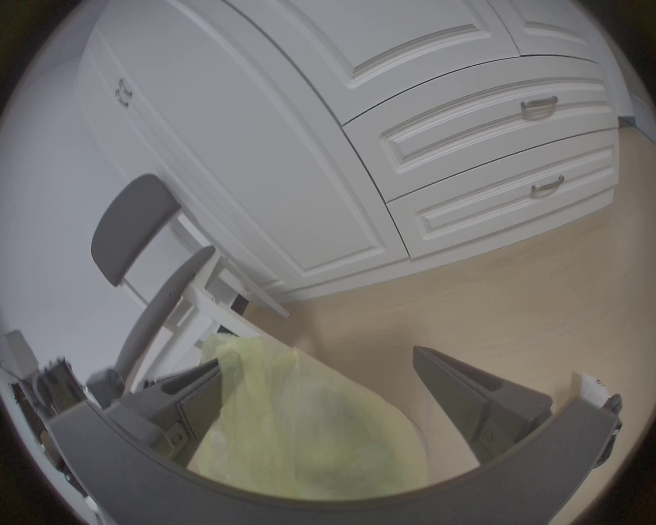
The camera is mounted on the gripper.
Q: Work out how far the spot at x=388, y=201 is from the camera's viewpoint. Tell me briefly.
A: The camera is 36.9 centimeters from the spot at x=388, y=201.
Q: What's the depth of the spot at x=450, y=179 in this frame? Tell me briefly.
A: That's 29.4 centimeters.
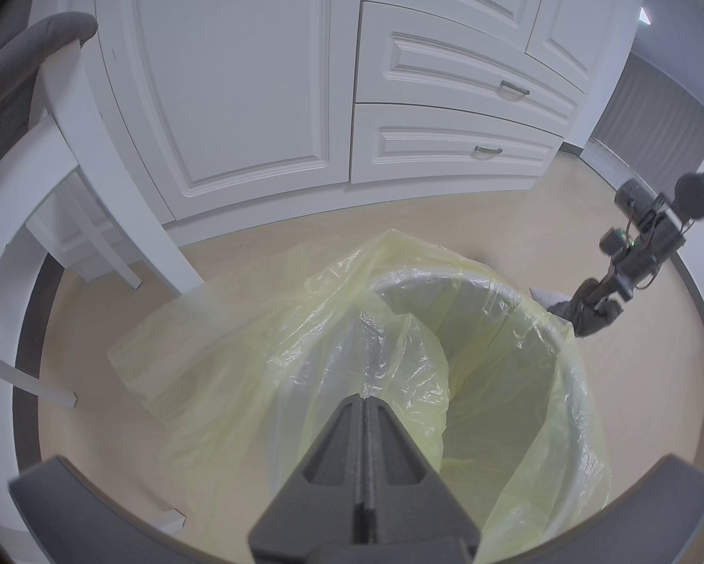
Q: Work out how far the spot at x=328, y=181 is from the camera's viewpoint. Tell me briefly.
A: The camera is 47.2 centimeters from the spot at x=328, y=181.
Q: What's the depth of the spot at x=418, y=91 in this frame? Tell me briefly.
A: That's 34.3 centimeters.
